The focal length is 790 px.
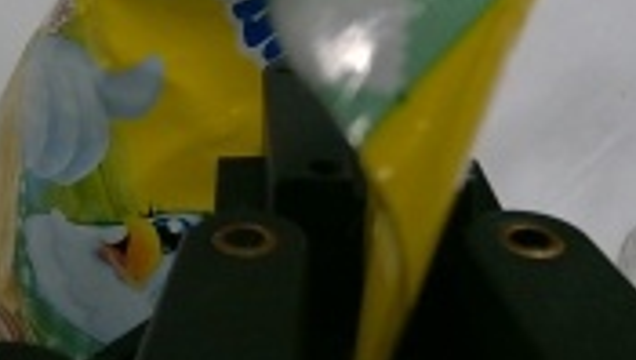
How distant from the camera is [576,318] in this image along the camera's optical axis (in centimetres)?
6.7

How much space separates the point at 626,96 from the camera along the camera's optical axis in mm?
324

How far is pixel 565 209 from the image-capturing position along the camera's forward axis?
11.06 inches

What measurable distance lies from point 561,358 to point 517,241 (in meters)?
0.02

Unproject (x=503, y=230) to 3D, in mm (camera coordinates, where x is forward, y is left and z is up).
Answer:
(79, -18, -5)

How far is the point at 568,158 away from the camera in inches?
11.55

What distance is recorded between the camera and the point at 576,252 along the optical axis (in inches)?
3.00

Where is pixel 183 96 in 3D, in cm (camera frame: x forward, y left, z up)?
(10.1, 1.7, 1.1)

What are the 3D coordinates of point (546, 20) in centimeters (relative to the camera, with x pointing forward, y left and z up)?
(32.4, -9.3, 6.6)

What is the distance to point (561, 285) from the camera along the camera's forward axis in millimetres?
71

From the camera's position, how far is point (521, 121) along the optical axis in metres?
0.29

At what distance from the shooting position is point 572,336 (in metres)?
0.07

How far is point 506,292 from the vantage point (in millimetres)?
70
